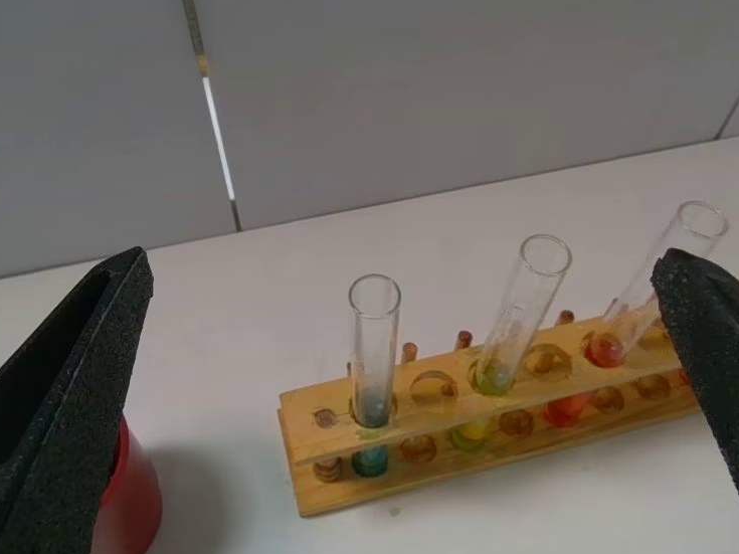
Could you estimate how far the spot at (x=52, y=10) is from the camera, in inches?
Somewhere near 12.6 inches.
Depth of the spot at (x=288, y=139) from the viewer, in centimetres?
43.4 centimetres from the camera.
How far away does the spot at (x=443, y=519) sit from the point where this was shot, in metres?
0.363 metres from the camera.
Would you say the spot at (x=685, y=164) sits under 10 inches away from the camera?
no
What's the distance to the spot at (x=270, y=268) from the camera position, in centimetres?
It's roughly 47.5 centimetres from the lens.
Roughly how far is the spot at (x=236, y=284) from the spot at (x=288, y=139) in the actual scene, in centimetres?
Best guess: 11.1 centimetres.
